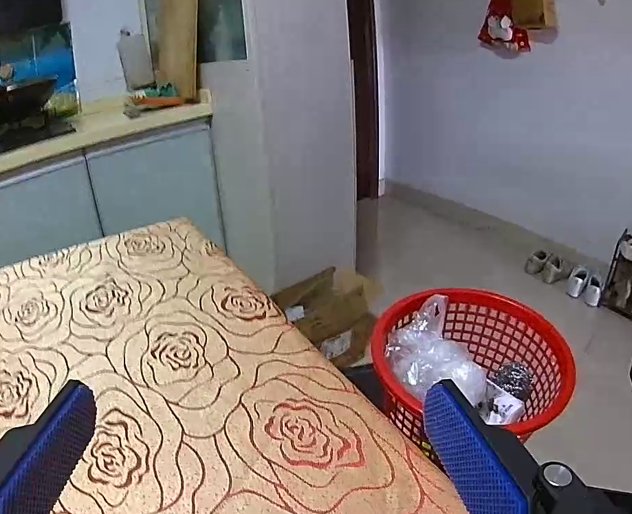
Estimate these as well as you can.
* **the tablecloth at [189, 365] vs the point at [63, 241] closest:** tablecloth at [189, 365]
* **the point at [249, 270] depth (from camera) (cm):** 130.6
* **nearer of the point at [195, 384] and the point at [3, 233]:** point at [195, 384]
